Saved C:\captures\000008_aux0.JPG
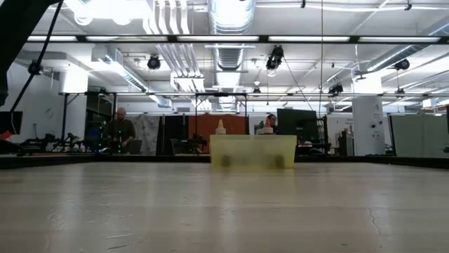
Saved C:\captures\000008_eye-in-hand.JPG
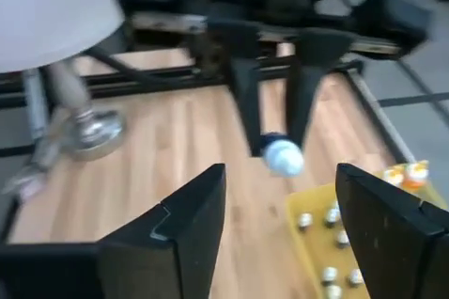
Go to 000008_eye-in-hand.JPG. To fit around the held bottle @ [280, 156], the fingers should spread two centimetres.
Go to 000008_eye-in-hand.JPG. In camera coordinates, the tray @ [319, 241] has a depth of fifty-two centimetres.
